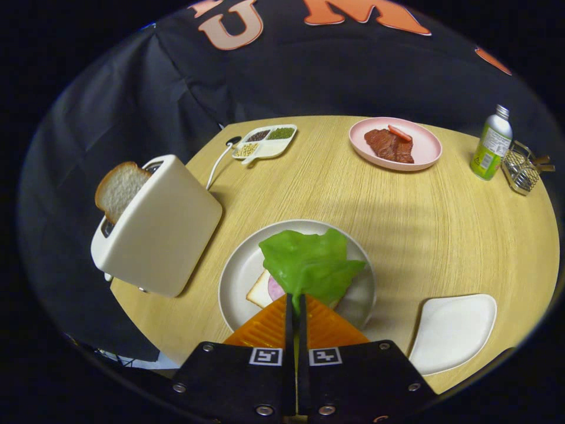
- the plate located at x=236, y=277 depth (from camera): 0.256 m
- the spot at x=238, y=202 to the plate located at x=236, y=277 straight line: 0.175 m
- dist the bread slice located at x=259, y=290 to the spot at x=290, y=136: 0.401 m
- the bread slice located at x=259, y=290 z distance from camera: 0.217 m
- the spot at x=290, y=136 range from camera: 0.449 m
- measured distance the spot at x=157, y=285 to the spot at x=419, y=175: 0.487 m
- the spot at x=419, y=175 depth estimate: 0.280 m
